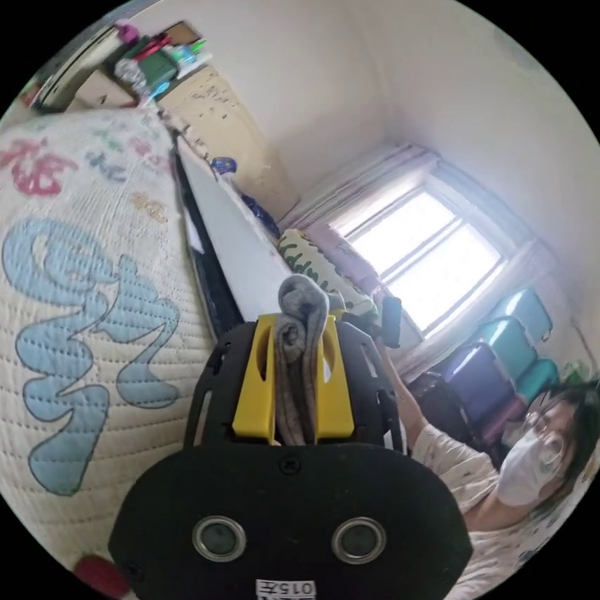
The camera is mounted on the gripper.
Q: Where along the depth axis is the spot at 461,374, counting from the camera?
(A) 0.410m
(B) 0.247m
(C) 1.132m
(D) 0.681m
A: C
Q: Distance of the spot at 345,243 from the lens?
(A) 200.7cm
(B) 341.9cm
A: A
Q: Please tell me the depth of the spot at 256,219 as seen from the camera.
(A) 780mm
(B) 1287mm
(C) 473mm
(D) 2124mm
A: D
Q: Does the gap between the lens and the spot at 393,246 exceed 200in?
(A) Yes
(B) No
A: B
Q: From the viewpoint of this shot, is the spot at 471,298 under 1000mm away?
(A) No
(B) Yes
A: A
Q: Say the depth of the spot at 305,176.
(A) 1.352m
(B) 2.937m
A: B
